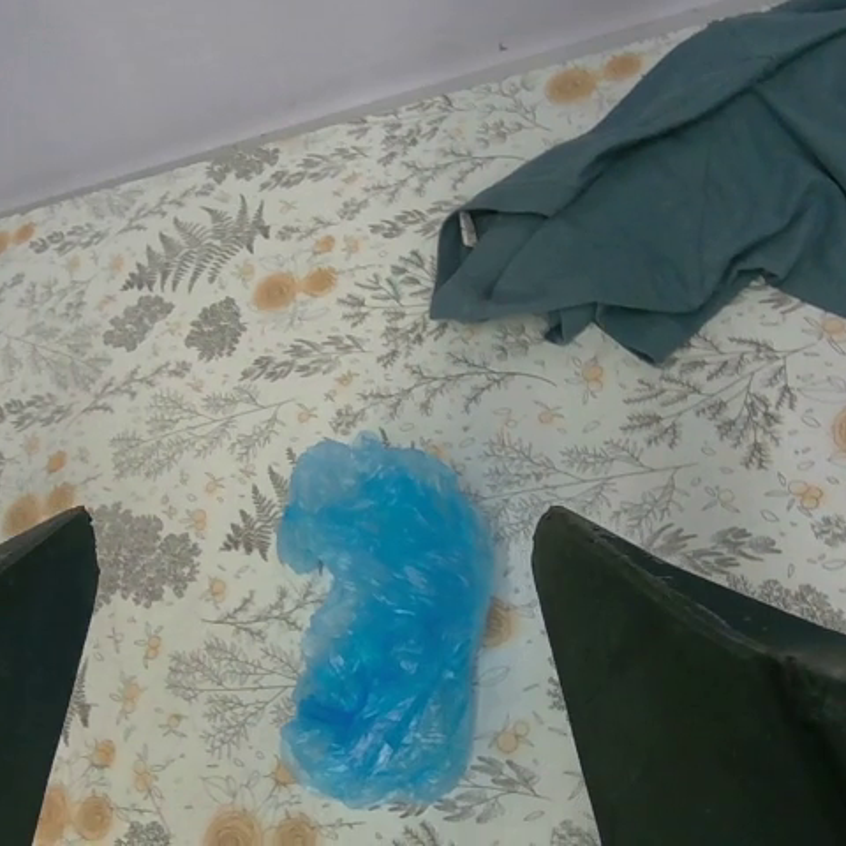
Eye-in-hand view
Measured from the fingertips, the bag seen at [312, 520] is 28 cm away.
